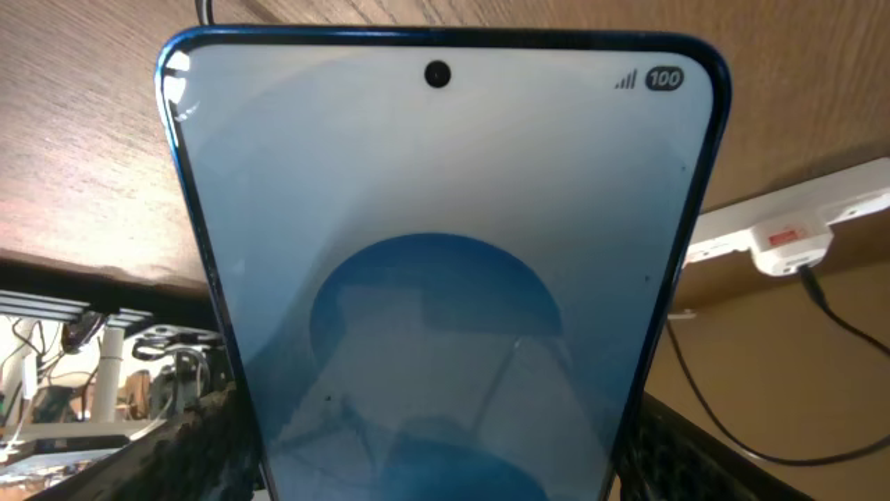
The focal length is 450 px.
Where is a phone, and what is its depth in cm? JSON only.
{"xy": [442, 178], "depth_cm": 6.4}
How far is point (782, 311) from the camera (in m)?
0.681
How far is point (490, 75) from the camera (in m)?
0.057
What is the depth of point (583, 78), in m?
0.057
